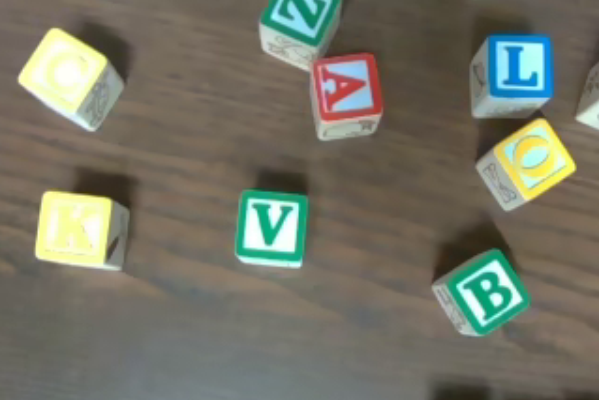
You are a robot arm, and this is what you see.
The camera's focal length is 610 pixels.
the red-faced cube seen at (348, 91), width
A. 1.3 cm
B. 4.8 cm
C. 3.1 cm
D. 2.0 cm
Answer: C
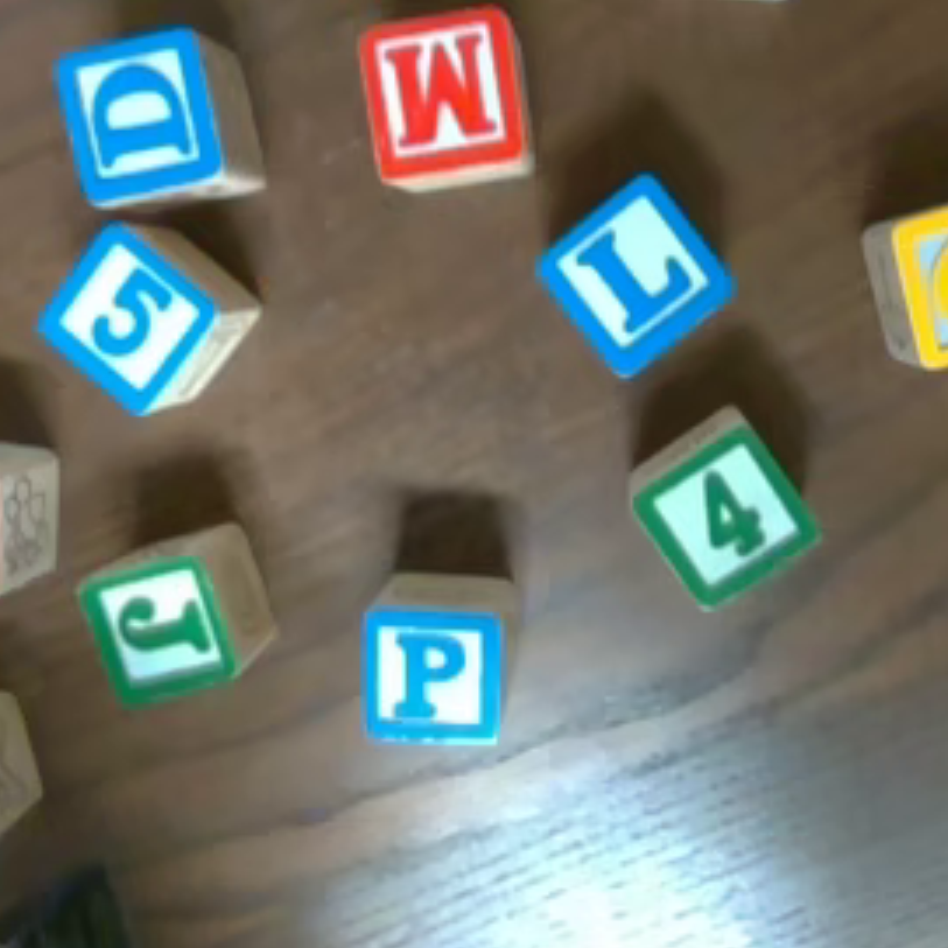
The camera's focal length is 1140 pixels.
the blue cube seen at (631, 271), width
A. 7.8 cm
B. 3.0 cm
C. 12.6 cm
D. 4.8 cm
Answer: B
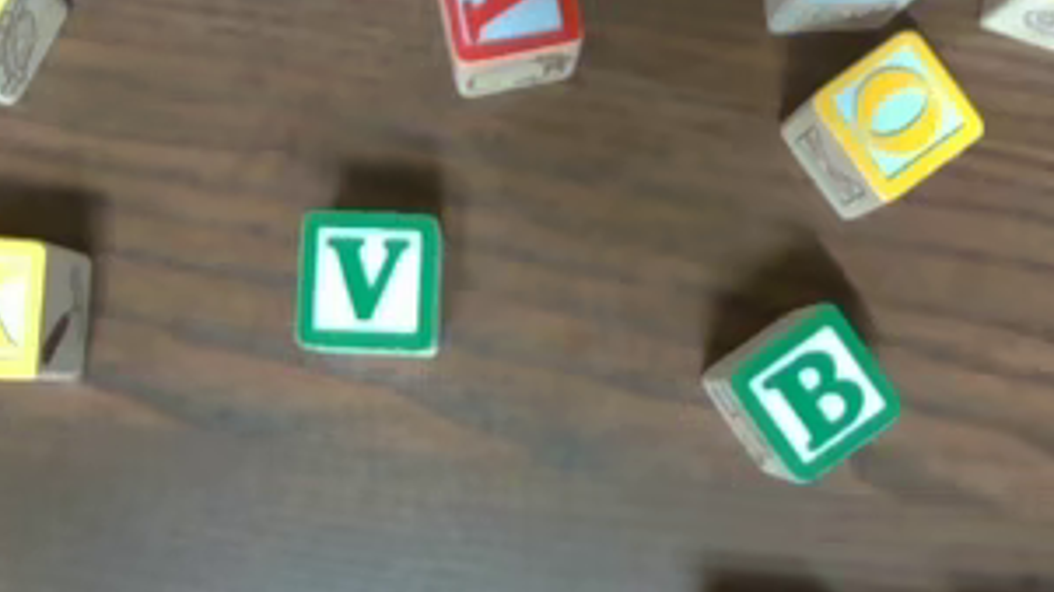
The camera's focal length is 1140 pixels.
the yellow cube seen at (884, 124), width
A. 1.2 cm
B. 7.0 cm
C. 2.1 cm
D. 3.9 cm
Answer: D
